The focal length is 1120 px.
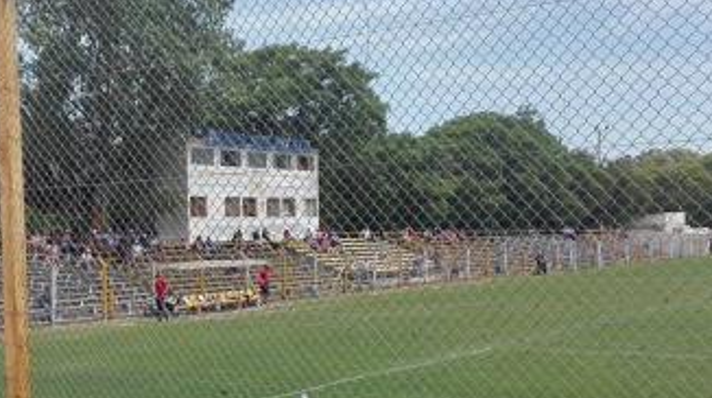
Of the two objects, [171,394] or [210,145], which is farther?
[171,394]

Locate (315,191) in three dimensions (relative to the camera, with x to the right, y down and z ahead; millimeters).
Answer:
(-165, -31, 4548)

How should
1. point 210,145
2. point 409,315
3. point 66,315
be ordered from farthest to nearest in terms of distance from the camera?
point 66,315 → point 409,315 → point 210,145

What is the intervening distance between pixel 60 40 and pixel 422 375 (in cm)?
1320

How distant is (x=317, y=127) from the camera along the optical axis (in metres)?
4.49

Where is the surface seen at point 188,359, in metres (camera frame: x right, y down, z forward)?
(-2.98, 2.86, 19.65)

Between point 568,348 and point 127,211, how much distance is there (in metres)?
16.8

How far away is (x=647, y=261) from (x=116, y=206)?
2424mm

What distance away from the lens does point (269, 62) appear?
4.60 metres

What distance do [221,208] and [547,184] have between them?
154 centimetres

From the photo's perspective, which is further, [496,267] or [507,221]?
[496,267]

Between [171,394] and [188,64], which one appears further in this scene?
[171,394]

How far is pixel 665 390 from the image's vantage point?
53.8 ft

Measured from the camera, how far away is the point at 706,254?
424 cm

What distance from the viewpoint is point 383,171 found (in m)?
4.33

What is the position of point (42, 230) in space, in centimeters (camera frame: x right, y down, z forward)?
(-158, 16, 558)

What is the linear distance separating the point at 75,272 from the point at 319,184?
2841 millimetres

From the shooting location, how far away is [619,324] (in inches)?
1004

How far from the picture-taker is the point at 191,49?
4.86 meters

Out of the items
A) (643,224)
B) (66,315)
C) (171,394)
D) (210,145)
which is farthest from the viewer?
(171,394)

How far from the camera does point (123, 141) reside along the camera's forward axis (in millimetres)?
5169

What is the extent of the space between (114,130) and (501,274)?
1927 mm

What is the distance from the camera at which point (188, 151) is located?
4.89 m
